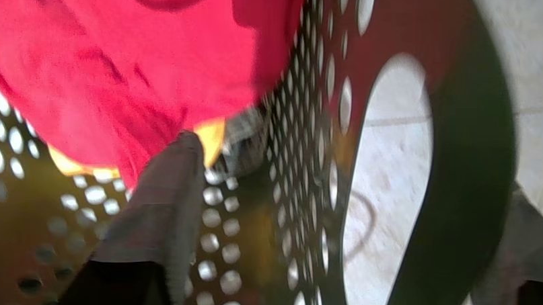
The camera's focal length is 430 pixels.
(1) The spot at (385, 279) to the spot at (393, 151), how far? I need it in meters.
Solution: About 0.221 meters.
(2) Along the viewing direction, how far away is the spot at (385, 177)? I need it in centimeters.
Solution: The camera is 53.3 centimeters from the spot at (385, 177).
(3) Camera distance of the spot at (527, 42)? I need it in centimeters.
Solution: About 45.5 centimeters from the camera.
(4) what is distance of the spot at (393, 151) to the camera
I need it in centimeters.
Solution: 51.5 centimeters.
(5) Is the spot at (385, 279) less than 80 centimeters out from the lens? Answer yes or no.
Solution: Yes.
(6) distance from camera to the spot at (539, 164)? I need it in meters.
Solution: About 0.531 meters.
